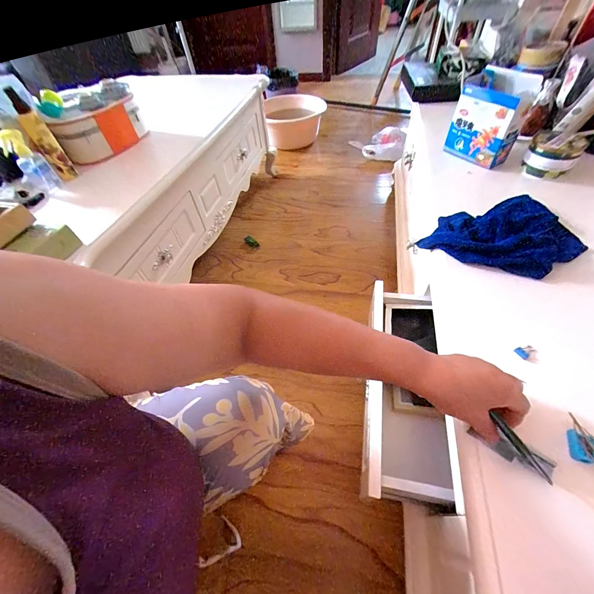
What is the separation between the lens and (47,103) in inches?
29.14

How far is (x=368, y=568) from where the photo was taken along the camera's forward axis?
1.945 ft

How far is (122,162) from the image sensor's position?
0.849 m

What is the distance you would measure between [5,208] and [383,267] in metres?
1.032

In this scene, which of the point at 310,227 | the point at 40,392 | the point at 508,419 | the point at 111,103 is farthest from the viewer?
the point at 310,227

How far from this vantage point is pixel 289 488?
2.213 feet

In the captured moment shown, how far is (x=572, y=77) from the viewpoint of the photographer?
2.151 feet

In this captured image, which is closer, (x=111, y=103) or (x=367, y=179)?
(x=111, y=103)

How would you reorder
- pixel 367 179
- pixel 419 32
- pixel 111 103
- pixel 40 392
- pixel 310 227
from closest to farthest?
pixel 40 392 < pixel 111 103 < pixel 310 227 < pixel 367 179 < pixel 419 32

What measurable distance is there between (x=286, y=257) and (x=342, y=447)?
2.405 ft

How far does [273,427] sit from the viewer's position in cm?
35.9

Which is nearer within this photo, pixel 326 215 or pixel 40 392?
pixel 40 392

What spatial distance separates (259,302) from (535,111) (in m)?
0.896

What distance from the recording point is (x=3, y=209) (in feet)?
1.687

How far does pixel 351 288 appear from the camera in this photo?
104.5 centimetres

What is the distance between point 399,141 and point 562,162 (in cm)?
108.6

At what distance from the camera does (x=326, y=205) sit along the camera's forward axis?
139.8 cm

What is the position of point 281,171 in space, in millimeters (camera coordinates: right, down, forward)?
(-90, -745, 1641)

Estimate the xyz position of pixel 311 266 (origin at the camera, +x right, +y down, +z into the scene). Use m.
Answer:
(0.060, -0.122, 1.114)

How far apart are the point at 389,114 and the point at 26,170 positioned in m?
2.365

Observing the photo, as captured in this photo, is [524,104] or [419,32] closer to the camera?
[524,104]

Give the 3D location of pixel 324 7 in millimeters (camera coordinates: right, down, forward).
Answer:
(165, -1743, 1669)

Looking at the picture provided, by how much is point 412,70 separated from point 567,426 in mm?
1271
